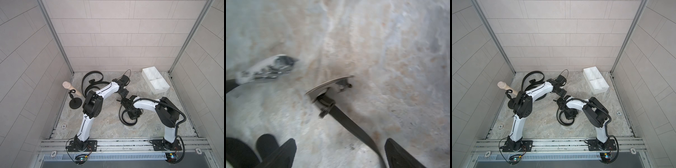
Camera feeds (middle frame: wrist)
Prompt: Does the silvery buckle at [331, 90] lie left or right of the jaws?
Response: Left.

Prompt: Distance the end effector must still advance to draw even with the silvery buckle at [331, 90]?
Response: 7.0 centimeters.

